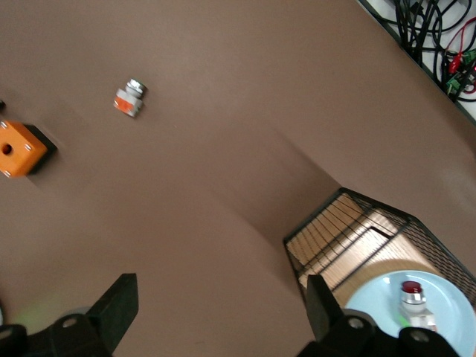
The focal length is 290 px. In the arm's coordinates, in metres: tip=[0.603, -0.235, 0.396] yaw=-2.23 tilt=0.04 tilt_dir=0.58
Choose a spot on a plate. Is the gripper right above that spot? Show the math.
Plate: pixel (377, 297)
Where the gripper would land: (242, 197)
Offset right in the picture ≈ 0.195 m
Offset up in the picture ≈ -0.124 m
Picture right, in the arm's axes = (cos(yaw), sin(yaw)) = (cos(-2.23), sin(-2.23)) = (-0.612, -0.790)
Picture up, in the arm's axes = (-sin(yaw), cos(yaw)) = (0.790, -0.612)
Move = offset right · picture right + offset up · picture up = 0.195 · (-0.612, -0.790) + (-0.124) · (0.790, -0.612) = (-0.217, -0.078) m
Target = tip + move = (0.603, -0.235) + (-0.217, -0.078) = (0.386, -0.313) m
Length of the move = √((-0.217)² + (-0.078)²) = 0.231 m
Lined up (within 0.02 m)? 0.231 ≥ 0.02, so no
